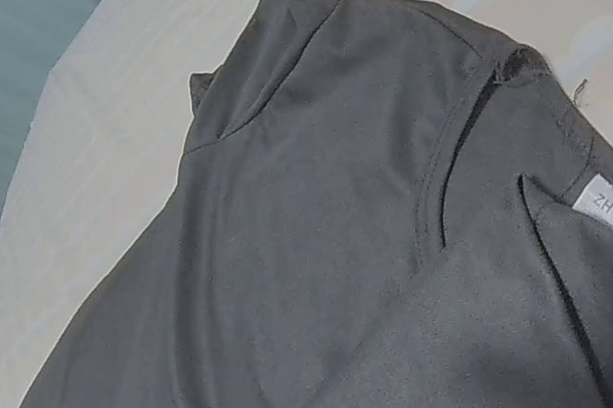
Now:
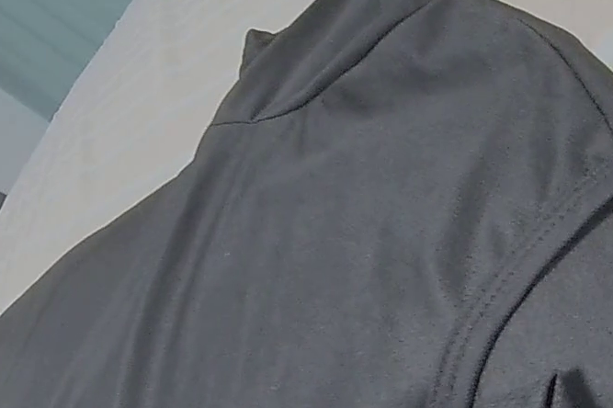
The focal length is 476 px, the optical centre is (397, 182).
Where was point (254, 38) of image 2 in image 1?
[196, 80]
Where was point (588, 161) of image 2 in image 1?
[466, 72]
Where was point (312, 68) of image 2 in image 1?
[256, 85]
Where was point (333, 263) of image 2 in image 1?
[320, 202]
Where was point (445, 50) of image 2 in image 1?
[354, 39]
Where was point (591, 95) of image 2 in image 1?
[457, 34]
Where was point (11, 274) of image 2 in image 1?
[15, 370]
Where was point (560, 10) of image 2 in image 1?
out of view
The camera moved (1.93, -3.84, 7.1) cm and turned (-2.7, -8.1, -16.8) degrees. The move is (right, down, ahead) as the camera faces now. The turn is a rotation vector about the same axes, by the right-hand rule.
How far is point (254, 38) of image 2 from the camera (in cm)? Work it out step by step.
Match in image 1: (196, 80)
Lens distortion: too large to triangulate
Depth by eye ≈ 30.2 cm
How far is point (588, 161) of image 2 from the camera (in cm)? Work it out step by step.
Match in image 1: (466, 72)
Lens distortion: too large to triangulate
Depth by eye ≈ 13.4 cm
